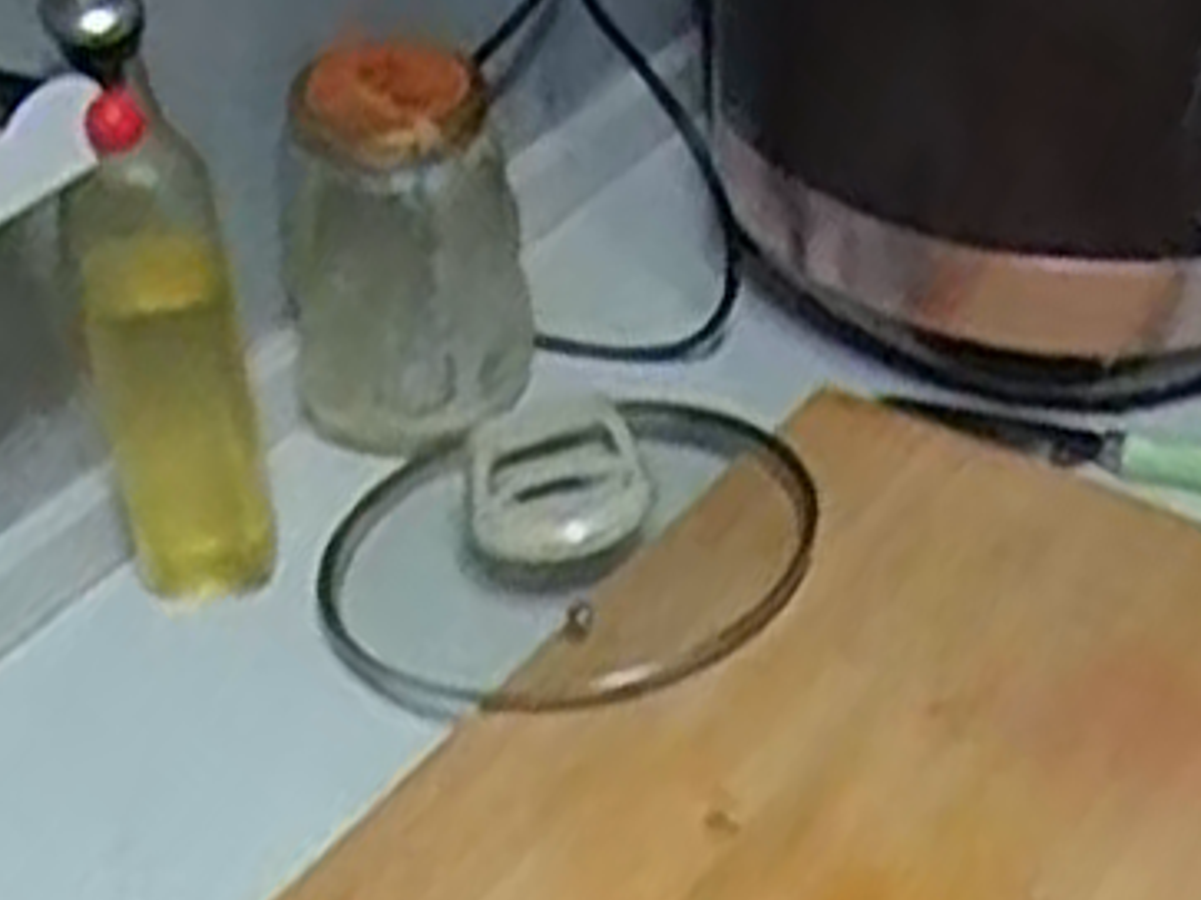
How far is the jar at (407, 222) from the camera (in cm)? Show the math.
Edge pixels: (364, 38), (412, 455)
Physical size ≈ 18.4 cm
Apparent size = √((412 − 364)² + (455 − 38)²) = 420 px
Focal length ≈ 2280 px
Distance = focal length × physical size ÷ apparent size = 2280 × 18.4 ÷ 420 = 99.9 cm
